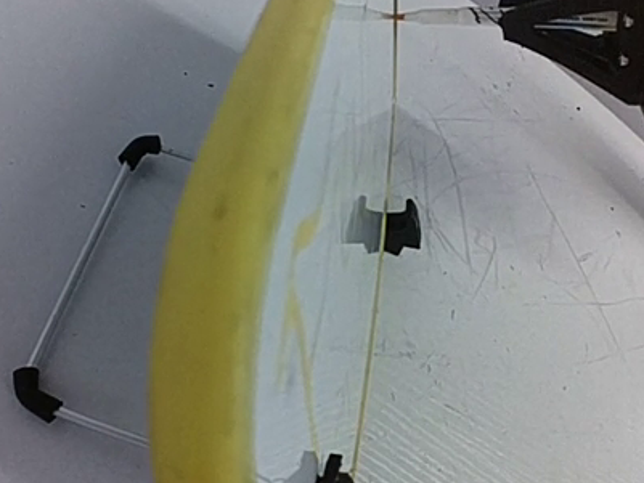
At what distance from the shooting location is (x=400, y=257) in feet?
1.075

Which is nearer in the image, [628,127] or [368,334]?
[368,334]

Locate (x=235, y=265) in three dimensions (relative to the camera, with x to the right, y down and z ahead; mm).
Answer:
(-9, 3, 56)

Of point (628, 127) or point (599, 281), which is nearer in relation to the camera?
point (599, 281)

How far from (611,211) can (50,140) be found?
18.27 inches

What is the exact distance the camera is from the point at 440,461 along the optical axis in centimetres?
26.3

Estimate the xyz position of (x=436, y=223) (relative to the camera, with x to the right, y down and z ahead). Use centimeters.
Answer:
(7.5, -1.1, 35.5)

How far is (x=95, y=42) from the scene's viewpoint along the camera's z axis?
0.324m

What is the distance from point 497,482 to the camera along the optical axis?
26.8 cm

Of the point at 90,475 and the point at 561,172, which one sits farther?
the point at 561,172

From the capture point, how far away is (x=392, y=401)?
0.892 ft

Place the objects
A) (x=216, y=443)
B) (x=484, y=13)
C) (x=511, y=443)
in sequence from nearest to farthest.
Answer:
1. (x=216, y=443)
2. (x=484, y=13)
3. (x=511, y=443)

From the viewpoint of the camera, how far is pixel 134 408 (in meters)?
0.219

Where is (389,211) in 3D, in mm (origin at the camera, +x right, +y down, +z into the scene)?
(42, -19, 339)

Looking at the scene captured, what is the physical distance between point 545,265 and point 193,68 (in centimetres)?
28.6

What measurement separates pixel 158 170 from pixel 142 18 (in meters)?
0.141

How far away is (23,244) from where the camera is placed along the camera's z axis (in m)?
0.236

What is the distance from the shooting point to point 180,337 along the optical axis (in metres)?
0.055

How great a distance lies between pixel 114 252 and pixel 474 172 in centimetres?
27.0

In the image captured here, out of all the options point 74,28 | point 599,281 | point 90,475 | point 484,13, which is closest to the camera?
point 90,475

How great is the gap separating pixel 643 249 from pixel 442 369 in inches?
11.50

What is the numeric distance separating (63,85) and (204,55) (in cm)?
10.4

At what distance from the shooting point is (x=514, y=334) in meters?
0.331
